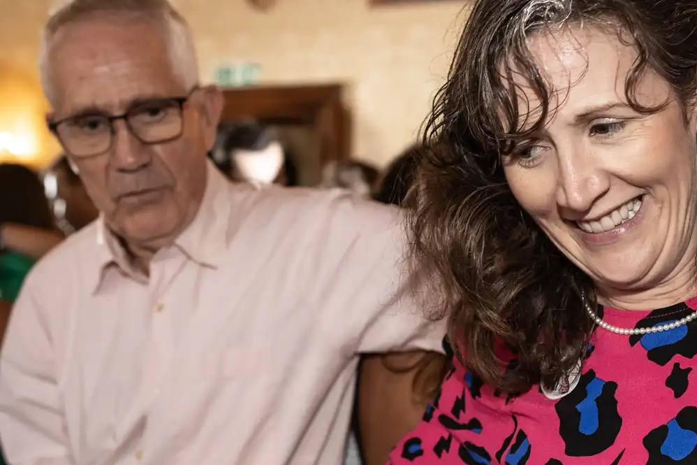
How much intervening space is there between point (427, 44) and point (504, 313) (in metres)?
6.79

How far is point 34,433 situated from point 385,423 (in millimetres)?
741

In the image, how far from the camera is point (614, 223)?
122 cm

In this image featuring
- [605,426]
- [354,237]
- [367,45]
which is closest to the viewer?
[605,426]

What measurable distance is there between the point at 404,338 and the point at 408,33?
650cm

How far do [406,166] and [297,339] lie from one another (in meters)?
0.42

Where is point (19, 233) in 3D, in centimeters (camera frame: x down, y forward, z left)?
(0, 390, 123)

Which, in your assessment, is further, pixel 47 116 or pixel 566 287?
pixel 47 116

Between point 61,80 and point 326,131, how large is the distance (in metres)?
6.12

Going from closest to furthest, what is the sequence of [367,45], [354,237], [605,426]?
[605,426] < [354,237] < [367,45]

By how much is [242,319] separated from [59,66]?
62cm

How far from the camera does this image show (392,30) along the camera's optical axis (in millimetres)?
8093

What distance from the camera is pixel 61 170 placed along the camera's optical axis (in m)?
4.25

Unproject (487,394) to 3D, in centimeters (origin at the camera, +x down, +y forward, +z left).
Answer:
(22, 139, -19)

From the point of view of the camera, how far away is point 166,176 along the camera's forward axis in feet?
6.61

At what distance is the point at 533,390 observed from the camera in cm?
132

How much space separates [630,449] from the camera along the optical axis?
3.90 ft

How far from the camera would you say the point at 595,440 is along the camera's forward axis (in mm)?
1227

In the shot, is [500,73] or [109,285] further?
[109,285]

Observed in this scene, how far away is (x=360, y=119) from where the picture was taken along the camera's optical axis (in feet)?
26.8

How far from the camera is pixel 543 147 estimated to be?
1.25 m

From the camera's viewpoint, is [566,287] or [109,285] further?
[109,285]

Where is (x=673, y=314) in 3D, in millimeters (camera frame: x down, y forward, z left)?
(101, 1243, -401)
